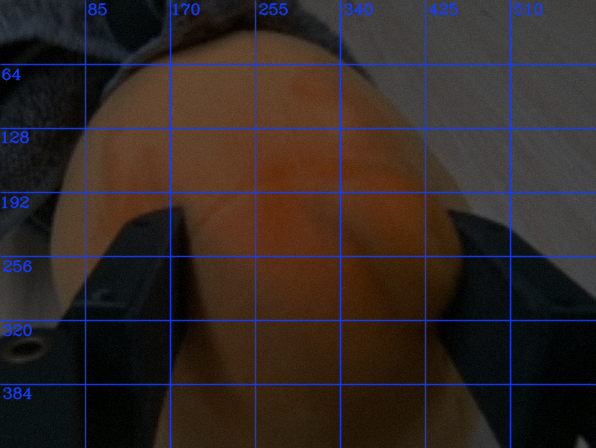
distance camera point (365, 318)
Point (365, 318) has a depth from the camera of 3.4 inches.
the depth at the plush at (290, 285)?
The distance between the camera and the plush at (290, 285) comes out to 3.3 inches.
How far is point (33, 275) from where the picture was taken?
From the lens, point (33, 275) is about 8.7 inches away.
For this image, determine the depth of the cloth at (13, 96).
The image puts the cloth at (13, 96) at a depth of 6.3 inches.
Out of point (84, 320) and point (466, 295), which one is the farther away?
Depth comparison of point (84, 320) and point (466, 295): the farther is point (466, 295).
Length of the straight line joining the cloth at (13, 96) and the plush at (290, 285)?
In the real scene, the cloth at (13, 96) and the plush at (290, 285) are separated by 4.9 inches, point to point.
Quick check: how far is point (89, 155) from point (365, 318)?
The distance from point (89, 155) to point (365, 318) is 2.8 inches.
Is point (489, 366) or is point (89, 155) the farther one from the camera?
Of point (489, 366) and point (89, 155), the camera is farther from point (89, 155).
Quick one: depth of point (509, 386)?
The depth of point (509, 386) is 3.1 inches.
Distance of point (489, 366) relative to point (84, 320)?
Measured in 3D, the distance from point (84, 320) to point (489, 366) is 2.3 inches.
